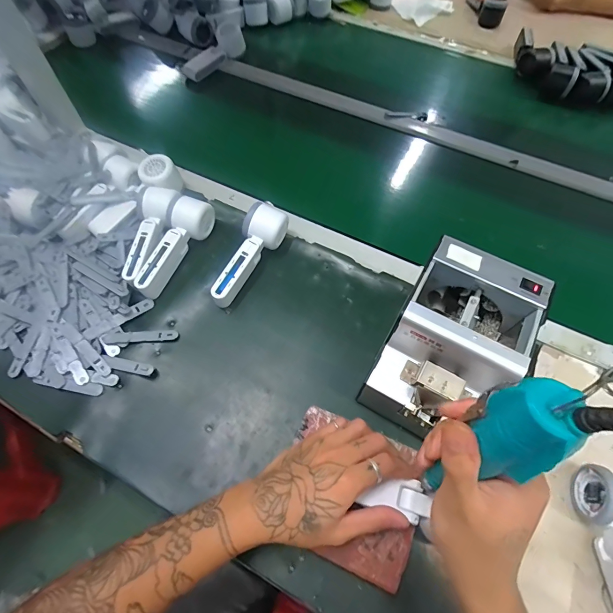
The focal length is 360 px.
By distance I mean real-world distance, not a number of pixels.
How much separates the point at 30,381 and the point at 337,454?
0.403 m

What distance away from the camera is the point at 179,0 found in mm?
877

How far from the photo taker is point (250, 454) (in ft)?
1.394

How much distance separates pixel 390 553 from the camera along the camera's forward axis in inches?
13.64

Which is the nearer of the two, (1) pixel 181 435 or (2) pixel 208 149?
(1) pixel 181 435

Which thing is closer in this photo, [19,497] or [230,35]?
[230,35]

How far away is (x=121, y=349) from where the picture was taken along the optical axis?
47.4cm

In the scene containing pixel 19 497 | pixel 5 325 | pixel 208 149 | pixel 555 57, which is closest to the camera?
pixel 5 325

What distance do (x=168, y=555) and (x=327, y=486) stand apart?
150 millimetres

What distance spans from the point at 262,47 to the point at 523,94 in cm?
68.9

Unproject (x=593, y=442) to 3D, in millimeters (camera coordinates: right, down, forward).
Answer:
(351, 166, 437)

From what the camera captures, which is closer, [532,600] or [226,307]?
[532,600]

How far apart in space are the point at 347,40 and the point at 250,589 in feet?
4.091

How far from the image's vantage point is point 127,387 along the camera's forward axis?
45.6 cm

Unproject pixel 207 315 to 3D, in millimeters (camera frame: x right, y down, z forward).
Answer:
(-140, 12, 505)

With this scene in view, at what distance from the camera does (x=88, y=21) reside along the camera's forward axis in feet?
2.879

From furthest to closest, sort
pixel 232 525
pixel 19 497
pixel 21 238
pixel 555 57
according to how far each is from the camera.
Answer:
pixel 19 497, pixel 555 57, pixel 21 238, pixel 232 525

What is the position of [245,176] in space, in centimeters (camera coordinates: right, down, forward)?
(-22.6, -48.0, 132.2)

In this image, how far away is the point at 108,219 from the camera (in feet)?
1.826

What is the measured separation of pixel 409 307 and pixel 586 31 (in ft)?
3.821

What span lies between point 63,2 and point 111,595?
1.192 m

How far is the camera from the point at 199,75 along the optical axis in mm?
798

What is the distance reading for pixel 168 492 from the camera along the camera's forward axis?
405 mm
